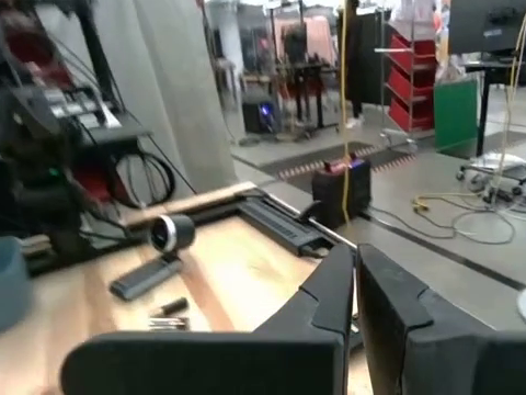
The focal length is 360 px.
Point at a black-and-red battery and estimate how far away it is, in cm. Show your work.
Location: (328, 177)
Endpoints: (341, 160), (341, 224)
Apparent span = 224 − 160 = 64 px
Real span ≈ 45.1 cm
Distance = focal length × real span / apparent span = 360 × 45.1 / 64 = 253.7 cm
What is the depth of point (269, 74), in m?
5.307
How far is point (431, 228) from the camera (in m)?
2.498
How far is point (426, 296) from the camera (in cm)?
7.0
